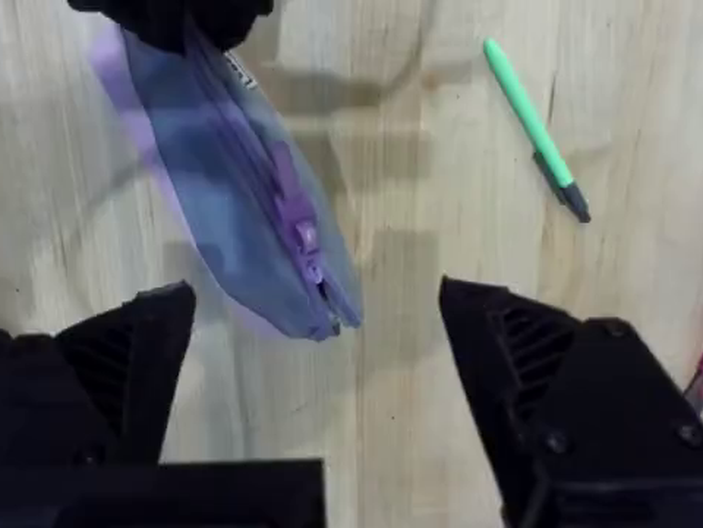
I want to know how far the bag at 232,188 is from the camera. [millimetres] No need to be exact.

270

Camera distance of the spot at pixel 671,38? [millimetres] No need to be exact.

371

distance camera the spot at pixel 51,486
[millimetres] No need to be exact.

95

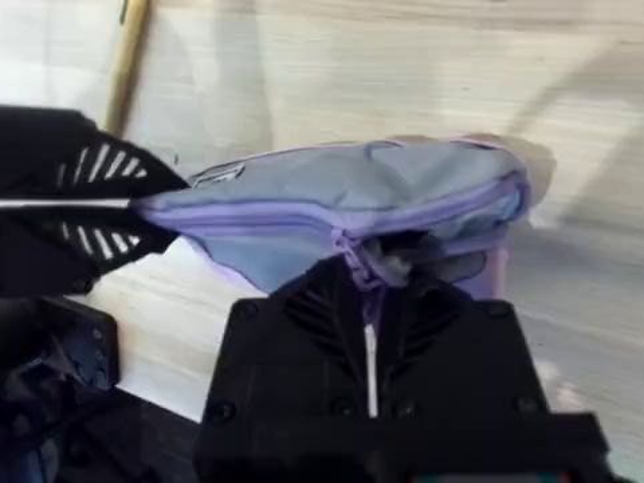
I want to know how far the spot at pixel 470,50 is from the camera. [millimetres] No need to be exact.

243

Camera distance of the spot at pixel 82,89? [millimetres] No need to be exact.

378

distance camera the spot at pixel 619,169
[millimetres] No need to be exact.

225

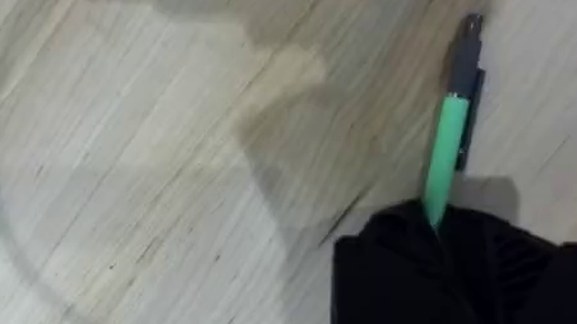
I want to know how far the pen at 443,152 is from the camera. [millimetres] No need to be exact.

202

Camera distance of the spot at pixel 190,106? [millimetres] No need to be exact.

194

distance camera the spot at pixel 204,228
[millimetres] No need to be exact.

203

